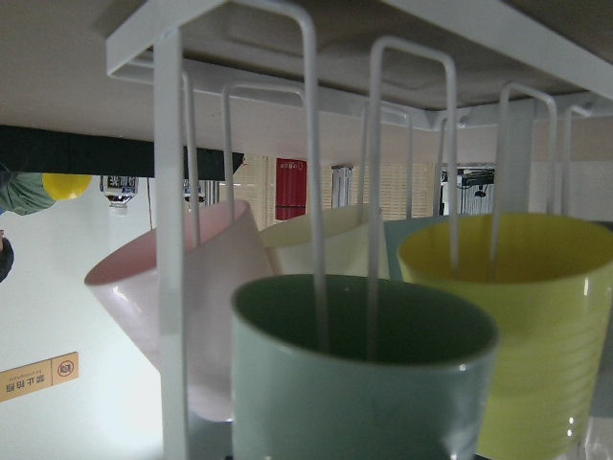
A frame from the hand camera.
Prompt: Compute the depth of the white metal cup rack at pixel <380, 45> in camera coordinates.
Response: 13.6 cm

